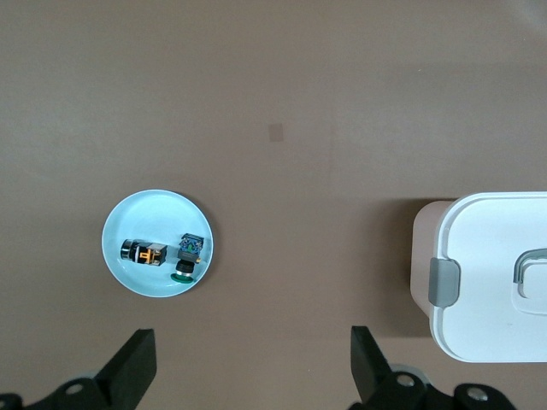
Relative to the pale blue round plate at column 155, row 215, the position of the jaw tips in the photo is lower.
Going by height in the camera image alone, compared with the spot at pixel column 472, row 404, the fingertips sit higher.
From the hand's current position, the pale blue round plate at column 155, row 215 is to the left.
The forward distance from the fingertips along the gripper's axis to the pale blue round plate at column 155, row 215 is 40 centimeters.
